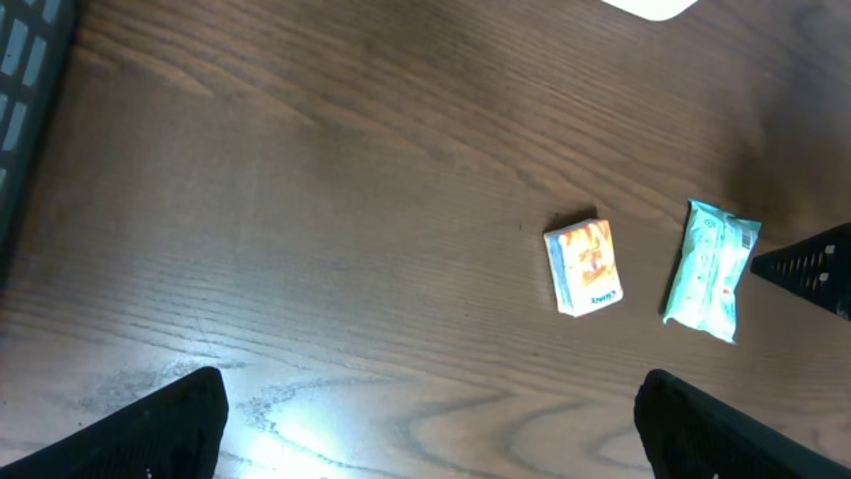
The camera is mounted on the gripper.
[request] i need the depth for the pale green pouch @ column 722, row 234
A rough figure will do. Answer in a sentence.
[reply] It's roughly 435 millimetres from the lens.
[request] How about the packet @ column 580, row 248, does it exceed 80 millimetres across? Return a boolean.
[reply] False
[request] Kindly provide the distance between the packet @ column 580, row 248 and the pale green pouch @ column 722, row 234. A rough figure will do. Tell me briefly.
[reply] Roughly 187 millimetres in a straight line.
